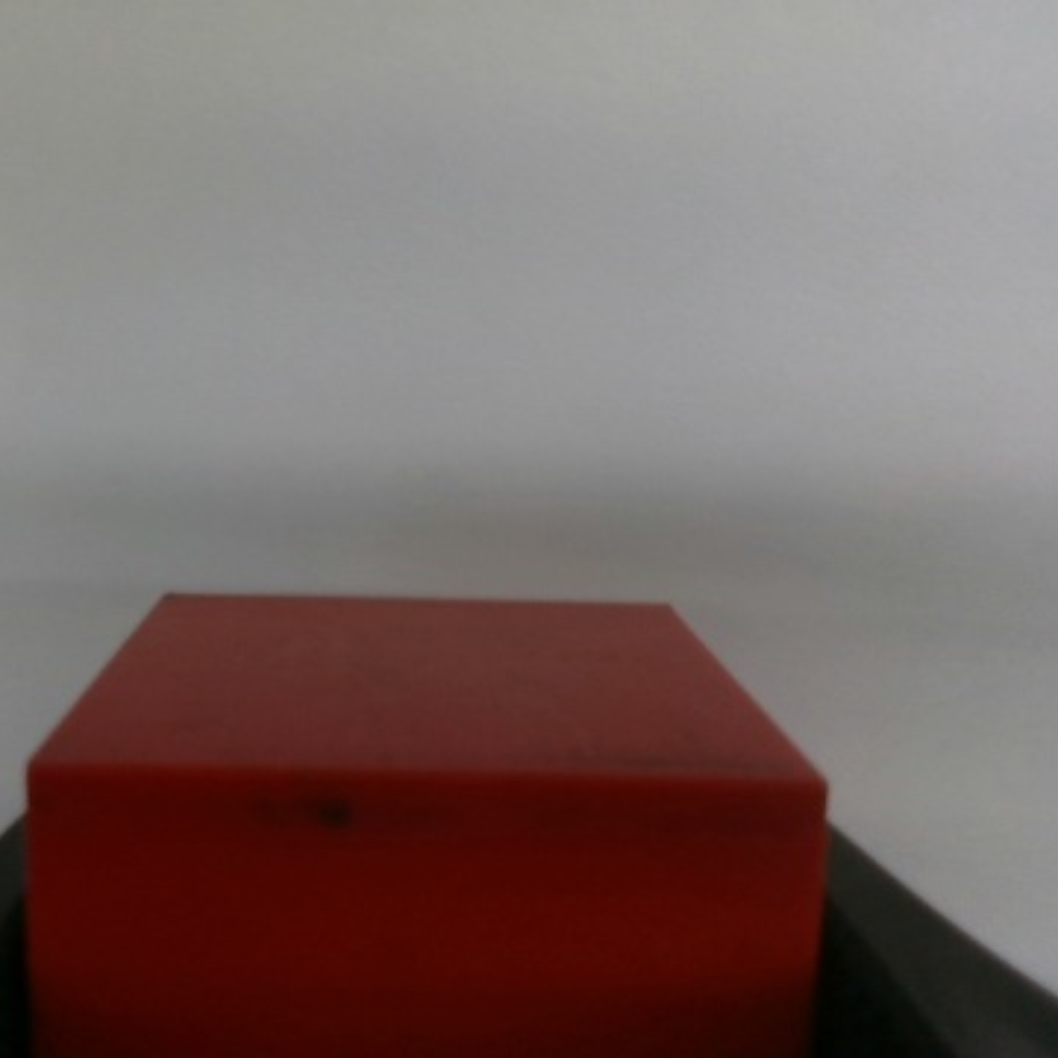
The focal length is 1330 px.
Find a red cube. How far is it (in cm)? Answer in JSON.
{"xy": [424, 853], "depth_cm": 8.8}
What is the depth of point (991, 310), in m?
0.159
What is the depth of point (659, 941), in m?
0.088
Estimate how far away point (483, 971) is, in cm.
8.8
